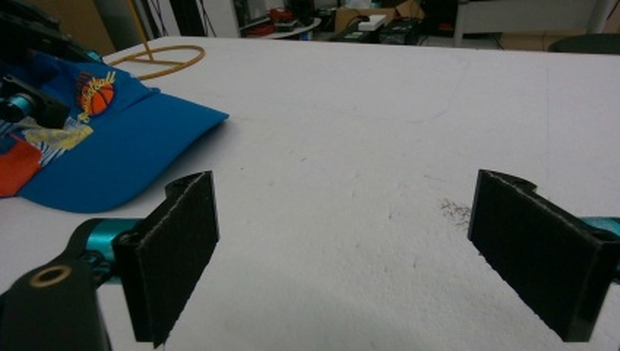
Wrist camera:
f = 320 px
What's the depth of the spot at pixel (392, 34) in this frame? Report lengths in millimetres. It's roughly 1611 mm from the lens.
What's the depth of the spot at pixel (505, 201) in this frame? Report lengths in millimetres. It's roughly 86 mm from the lens.
What's the depth of the spot at pixel (559, 50) in this frame? Report lengths in millimetres. It's roughly 937 mm from the lens.
What's the depth of the spot at pixel (562, 190) in this frame? Report lengths in millimetres. It's roughly 175 mm from the lens.
What's the depth of the spot at pixel (383, 231) in this frame? Report lengths in millimetres. It's roughly 166 mm from the lens.
What's the depth of the spot at pixel (590, 29) in this frame? Report lengths in millimetres. It's roughly 1453 mm from the lens.
please estimate depth for the spot at pixel (22, 271)
Report lengths in millimetres. The depth is 172 mm.
